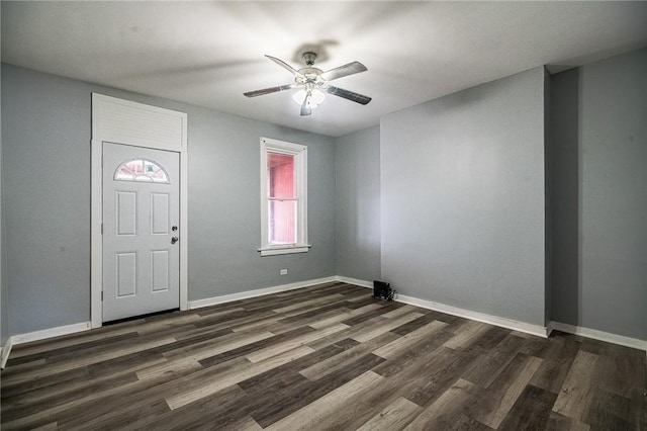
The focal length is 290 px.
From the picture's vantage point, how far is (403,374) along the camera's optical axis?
2312mm

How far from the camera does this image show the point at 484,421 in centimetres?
179

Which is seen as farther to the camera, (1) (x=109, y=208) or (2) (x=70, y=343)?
(1) (x=109, y=208)

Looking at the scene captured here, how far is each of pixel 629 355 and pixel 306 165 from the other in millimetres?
4579

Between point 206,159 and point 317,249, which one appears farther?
point 317,249

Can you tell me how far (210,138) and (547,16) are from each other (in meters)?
3.90

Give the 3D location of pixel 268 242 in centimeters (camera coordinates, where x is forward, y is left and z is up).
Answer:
(483, 91, -44)

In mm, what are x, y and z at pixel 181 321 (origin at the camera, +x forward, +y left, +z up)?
(3543, 1712, -1274)

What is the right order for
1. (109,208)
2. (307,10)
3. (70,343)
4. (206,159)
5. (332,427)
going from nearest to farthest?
(332,427), (307,10), (70,343), (109,208), (206,159)

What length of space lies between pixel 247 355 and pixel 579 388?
2591 mm

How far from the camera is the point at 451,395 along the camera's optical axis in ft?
6.74

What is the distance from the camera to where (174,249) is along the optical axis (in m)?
3.92

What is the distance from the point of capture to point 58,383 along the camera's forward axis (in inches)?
87.1

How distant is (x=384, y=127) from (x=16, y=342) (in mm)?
5003

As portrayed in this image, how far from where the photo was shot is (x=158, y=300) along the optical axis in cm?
378

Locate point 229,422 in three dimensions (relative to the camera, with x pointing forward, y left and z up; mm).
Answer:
(1790, 570, -1259)

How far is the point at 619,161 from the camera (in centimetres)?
283

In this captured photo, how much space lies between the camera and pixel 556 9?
85.4 inches

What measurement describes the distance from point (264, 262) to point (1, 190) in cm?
304

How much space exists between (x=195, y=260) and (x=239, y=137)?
193 cm

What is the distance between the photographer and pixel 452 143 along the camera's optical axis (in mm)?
3736

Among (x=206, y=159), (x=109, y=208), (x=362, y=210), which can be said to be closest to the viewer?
(x=109, y=208)
